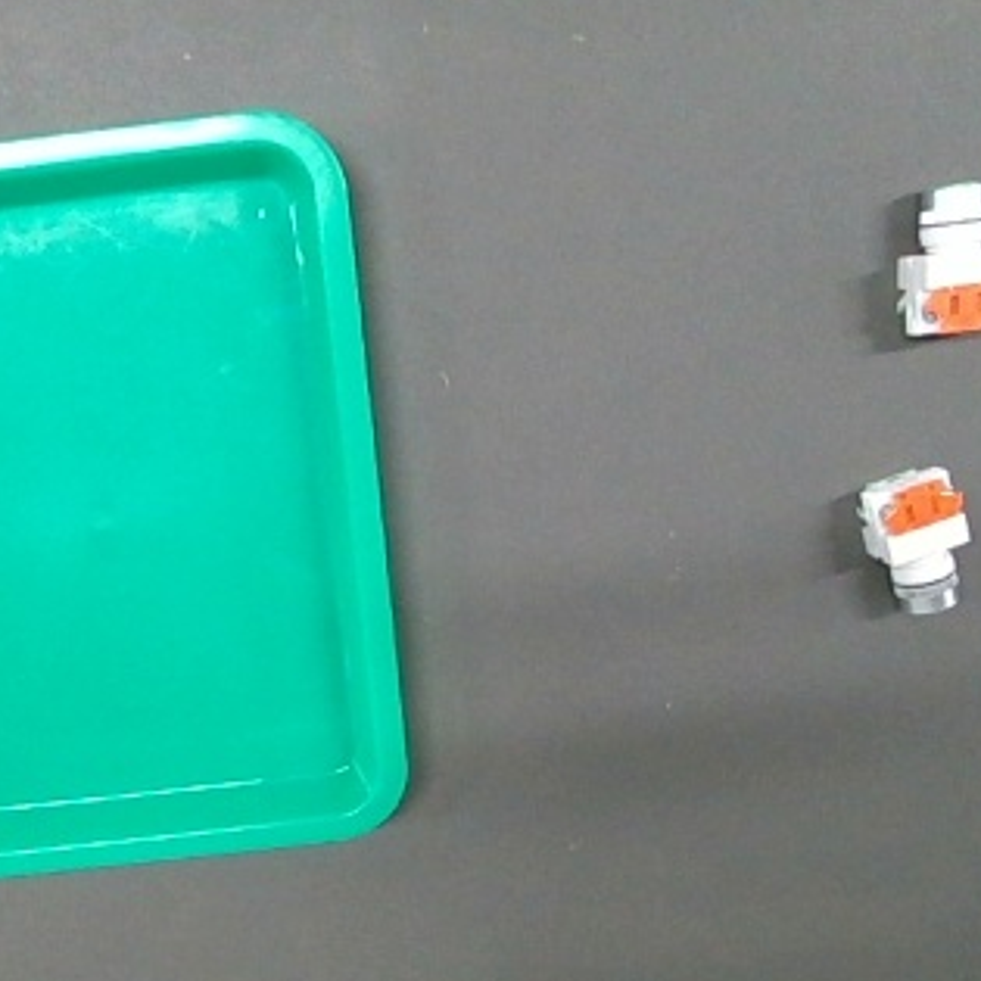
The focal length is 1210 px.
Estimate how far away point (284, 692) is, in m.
0.60
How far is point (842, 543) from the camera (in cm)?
58.1
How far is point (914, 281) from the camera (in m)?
0.53
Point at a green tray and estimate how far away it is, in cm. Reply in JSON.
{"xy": [63, 359], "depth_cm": 55.0}
